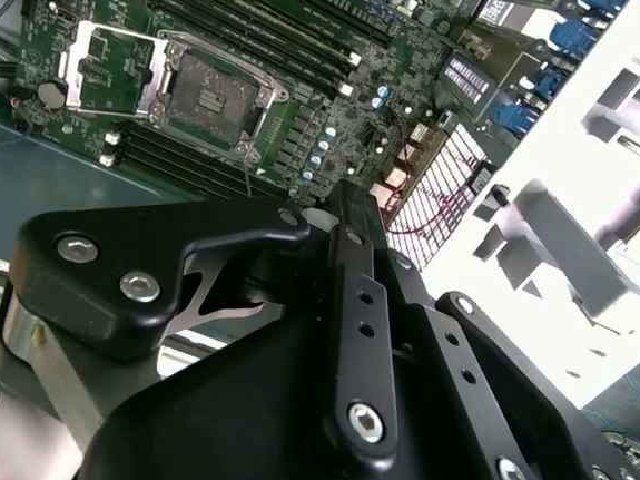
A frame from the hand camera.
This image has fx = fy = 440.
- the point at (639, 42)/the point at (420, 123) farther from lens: The point at (420, 123)
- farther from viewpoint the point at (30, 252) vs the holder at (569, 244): The holder at (569, 244)
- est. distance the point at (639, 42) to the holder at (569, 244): 195 millimetres
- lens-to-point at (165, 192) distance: 377 millimetres
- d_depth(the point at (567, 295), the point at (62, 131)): 96 millimetres
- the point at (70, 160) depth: 353 millimetres
